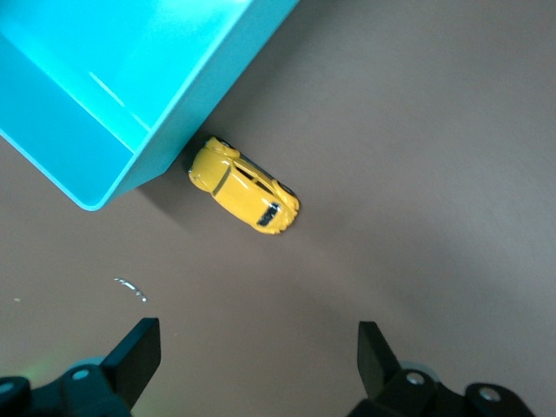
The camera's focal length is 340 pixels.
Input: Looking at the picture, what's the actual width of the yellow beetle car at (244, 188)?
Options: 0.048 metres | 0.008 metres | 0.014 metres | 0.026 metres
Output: 0.048 metres
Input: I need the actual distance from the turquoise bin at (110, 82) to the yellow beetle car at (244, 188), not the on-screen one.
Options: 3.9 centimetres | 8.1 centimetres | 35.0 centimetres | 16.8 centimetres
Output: 16.8 centimetres
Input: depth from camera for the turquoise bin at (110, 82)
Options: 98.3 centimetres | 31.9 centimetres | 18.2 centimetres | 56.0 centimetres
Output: 31.9 centimetres
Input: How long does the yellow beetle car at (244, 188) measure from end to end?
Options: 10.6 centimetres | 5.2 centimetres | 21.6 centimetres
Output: 10.6 centimetres
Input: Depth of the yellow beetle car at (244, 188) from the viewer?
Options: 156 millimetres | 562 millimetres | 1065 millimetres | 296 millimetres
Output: 296 millimetres
